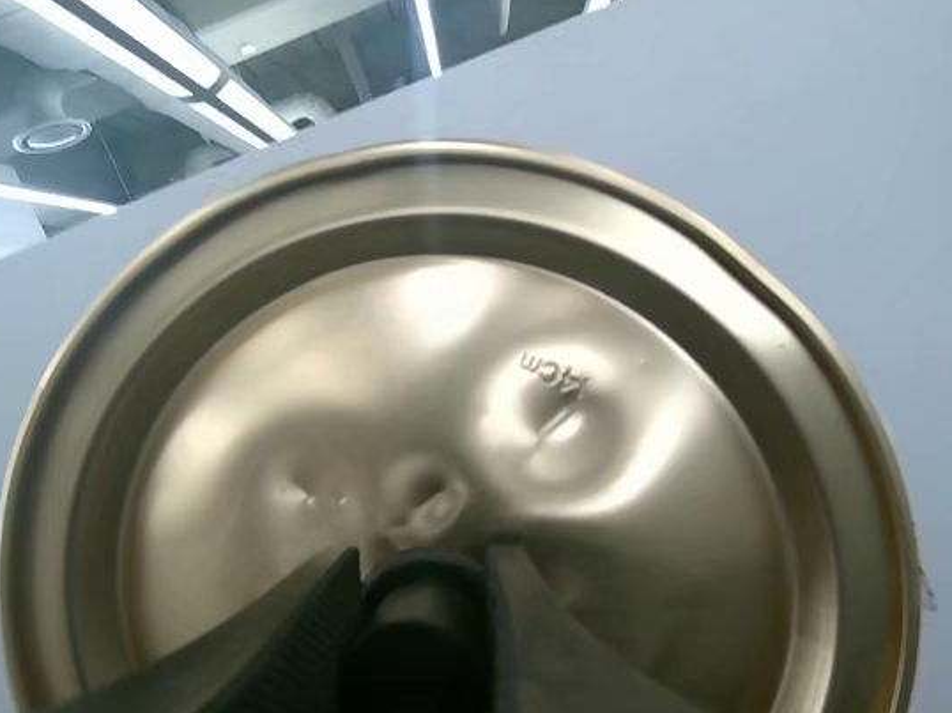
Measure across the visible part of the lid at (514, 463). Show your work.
Actual size ≈ 18.9 cm
Opposite edges: (37, 394), (909, 521)
Size in pixels = √((909 - 37)² + (521 - 394)²) = 881 px
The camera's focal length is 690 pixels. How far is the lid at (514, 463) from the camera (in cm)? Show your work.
Depth = focal length × actual size / size in pixels = 690 × 18.9 / 881 = 14.8 cm
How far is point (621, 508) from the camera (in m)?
0.148
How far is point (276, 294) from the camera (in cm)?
15.5
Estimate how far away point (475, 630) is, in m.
0.118
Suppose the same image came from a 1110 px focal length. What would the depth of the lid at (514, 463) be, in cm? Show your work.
Depth = focal length × actual size / size in pixels = 1110 × 18.9 / 881 = 23.8 cm
